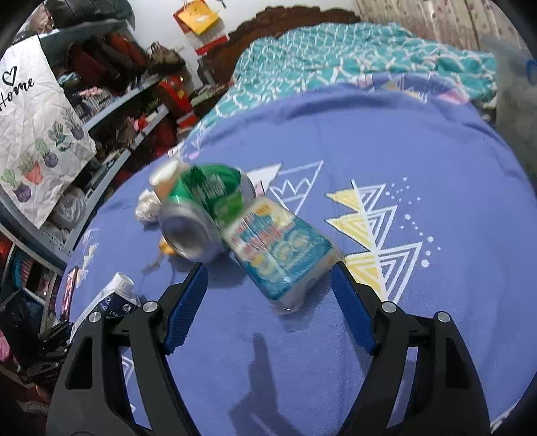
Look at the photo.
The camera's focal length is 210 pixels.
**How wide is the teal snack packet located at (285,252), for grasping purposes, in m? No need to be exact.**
Approximately 0.06 m.

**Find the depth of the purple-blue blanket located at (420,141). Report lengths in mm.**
I'd say 217 mm.

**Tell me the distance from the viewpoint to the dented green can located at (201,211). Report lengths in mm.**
The dented green can located at (201,211) sits about 176 mm away.

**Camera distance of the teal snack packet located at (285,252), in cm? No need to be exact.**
15 cm from the camera.

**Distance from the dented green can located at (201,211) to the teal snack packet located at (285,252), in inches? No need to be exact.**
Straight line: 3 in.

